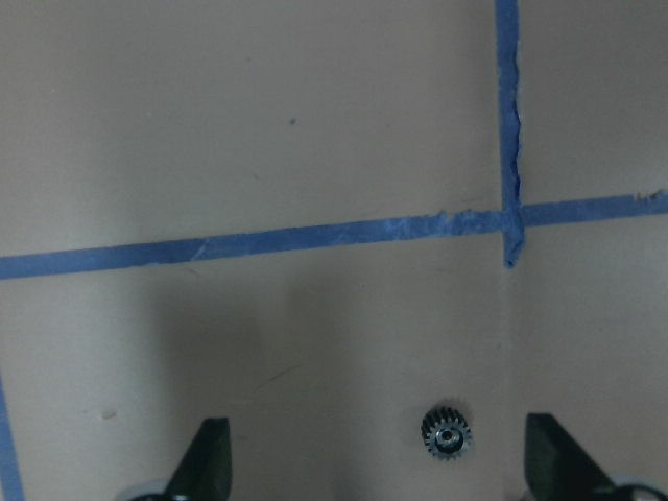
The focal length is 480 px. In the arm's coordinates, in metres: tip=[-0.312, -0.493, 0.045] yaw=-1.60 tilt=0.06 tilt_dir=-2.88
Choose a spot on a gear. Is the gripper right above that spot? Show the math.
Gear: at (446, 432)
Spot straight below the gripper: (362, 358)
Gap right in the picture ≈ 0.038 m
Gap up in the picture ≈ -0.036 m
Picture right, in the arm's axes = (cos(yaw), sin(yaw)) = (cos(-1.60), sin(-1.60)) = (-0.029, -1.000)
Picture up, in the arm's axes = (-sin(yaw), cos(yaw)) = (1.000, -0.029)
Move = gap right × picture right + gap up × picture up = 0.038 × (-0.029, -1.000) + (-0.036) × (1.000, -0.029) = (-0.037, -0.037) m
Goal = tip + move = (-0.312, -0.493) + (-0.037, -0.037) = (-0.349, -0.530) m
Distance to move = √((-0.037)² + (-0.037)²) = 0.052 m
Lined up (within 0.02 m)? 0.052 ≥ 0.02, so no
